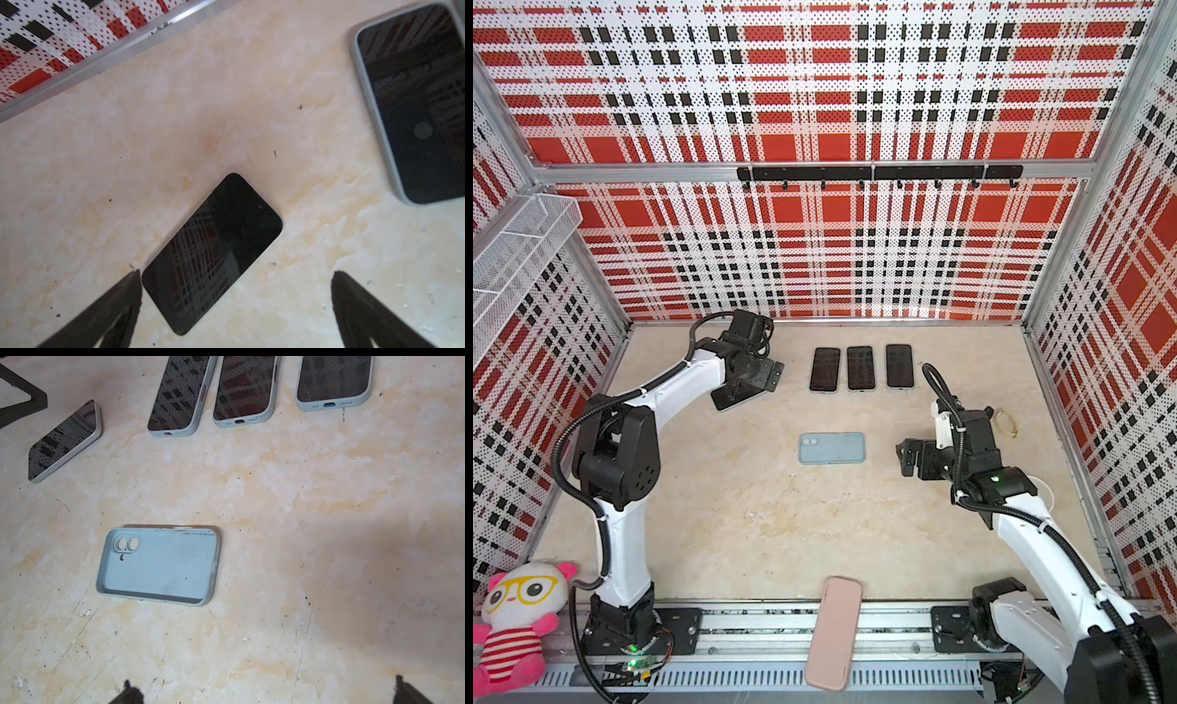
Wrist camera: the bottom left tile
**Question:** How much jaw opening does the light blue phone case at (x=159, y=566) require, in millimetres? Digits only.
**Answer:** 78

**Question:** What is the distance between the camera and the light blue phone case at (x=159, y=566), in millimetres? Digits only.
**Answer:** 277

